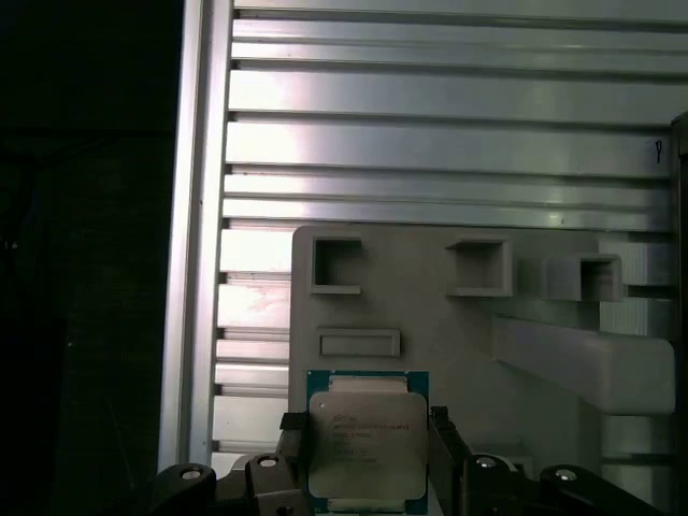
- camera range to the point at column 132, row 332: 115 centimeters
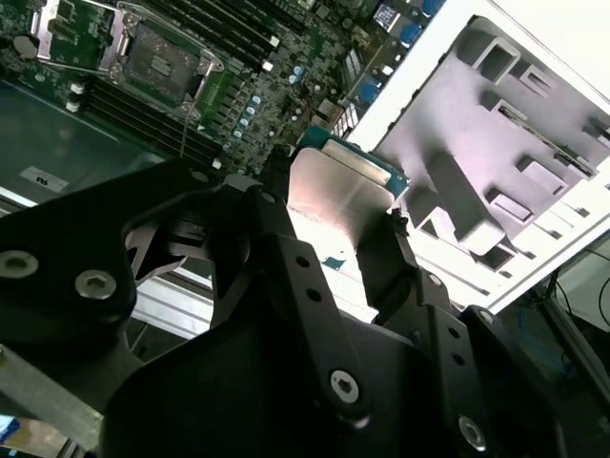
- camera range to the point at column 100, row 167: 35 centimeters
